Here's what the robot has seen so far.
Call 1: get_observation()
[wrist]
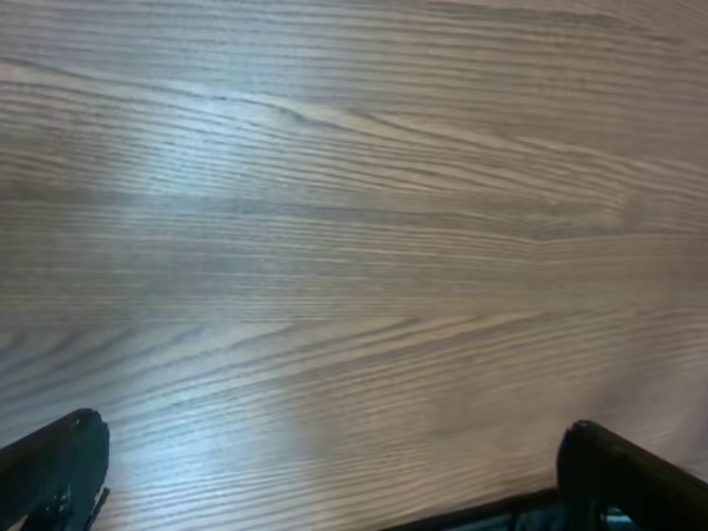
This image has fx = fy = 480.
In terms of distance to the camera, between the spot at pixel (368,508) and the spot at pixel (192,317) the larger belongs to the spot at pixel (368,508).
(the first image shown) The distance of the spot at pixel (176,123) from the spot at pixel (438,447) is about 36.1 cm.
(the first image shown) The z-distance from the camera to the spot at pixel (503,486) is 50.4 cm.
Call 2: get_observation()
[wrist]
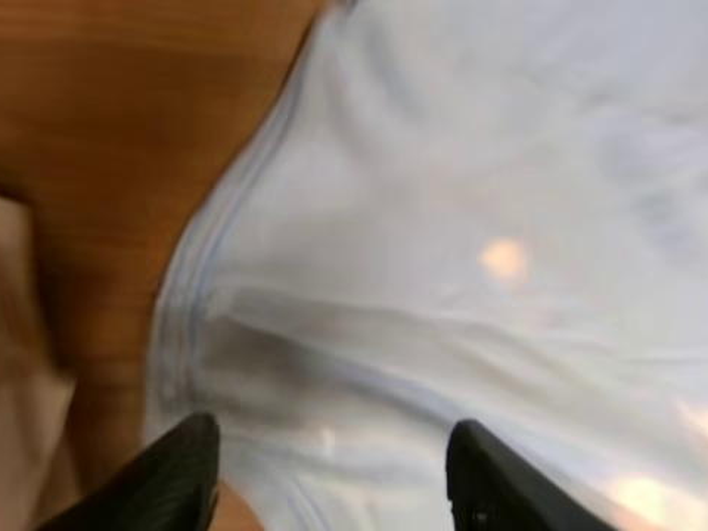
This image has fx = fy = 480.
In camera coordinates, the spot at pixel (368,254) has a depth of 16.9 cm.
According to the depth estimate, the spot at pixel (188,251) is 15.8 cm from the camera.
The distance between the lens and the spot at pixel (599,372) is 19.4 cm.
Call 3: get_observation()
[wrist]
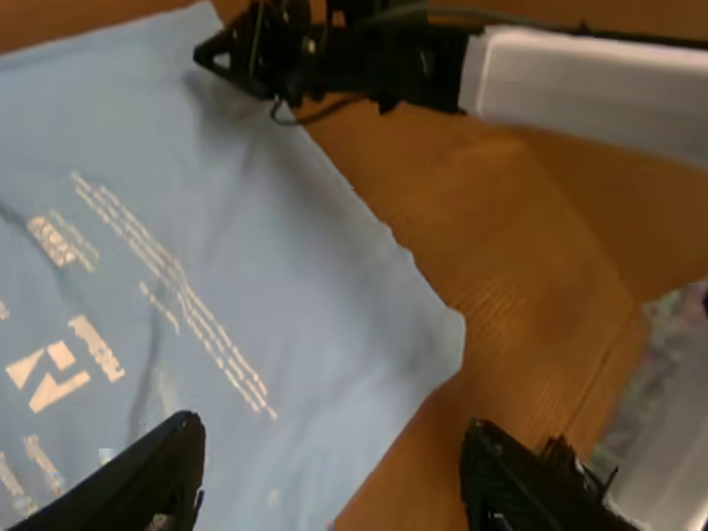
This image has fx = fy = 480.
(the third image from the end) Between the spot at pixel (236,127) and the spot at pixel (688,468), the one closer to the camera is the spot at pixel (236,127).
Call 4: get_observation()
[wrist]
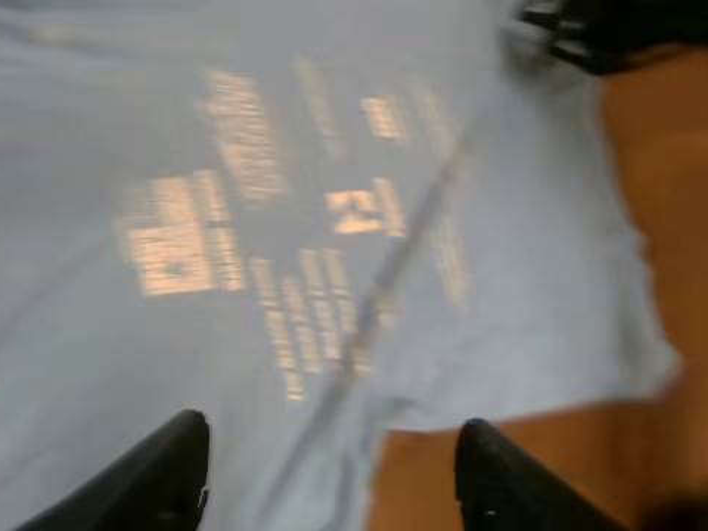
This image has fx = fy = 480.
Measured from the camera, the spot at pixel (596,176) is 56.5 cm away.
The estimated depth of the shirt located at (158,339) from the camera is 32.8 cm.
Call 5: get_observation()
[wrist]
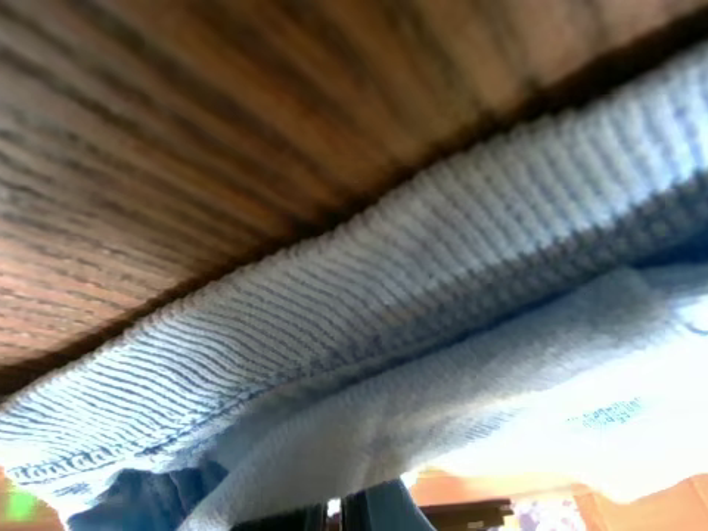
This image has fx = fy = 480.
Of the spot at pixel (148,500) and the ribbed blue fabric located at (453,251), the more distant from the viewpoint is the spot at pixel (148,500).
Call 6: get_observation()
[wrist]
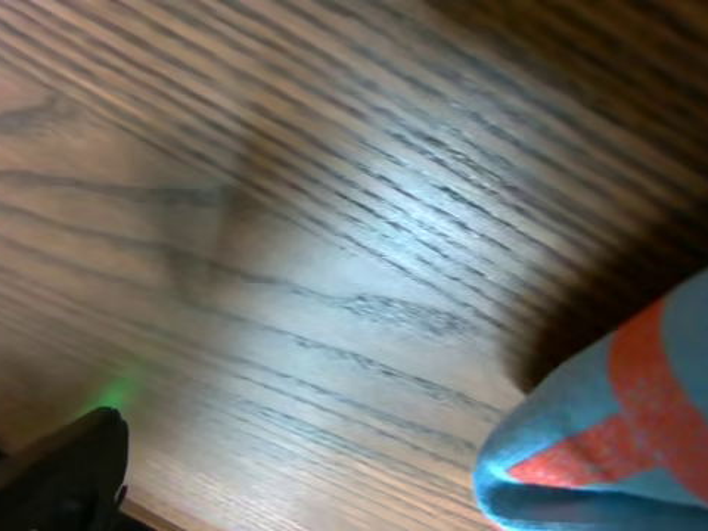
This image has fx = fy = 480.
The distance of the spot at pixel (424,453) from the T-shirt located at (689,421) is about 6.6 cm.
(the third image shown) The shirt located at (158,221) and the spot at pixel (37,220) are 9.3 cm apart.
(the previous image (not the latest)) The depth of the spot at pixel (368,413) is 6.1 cm.
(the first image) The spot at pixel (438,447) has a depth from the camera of 45.6 cm.
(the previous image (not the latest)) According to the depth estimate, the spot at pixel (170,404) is 5.9 cm from the camera.
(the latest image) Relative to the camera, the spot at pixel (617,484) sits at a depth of 7.2 cm.
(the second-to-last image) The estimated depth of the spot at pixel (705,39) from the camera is 3.5 cm.
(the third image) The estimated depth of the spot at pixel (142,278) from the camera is 39.4 cm.
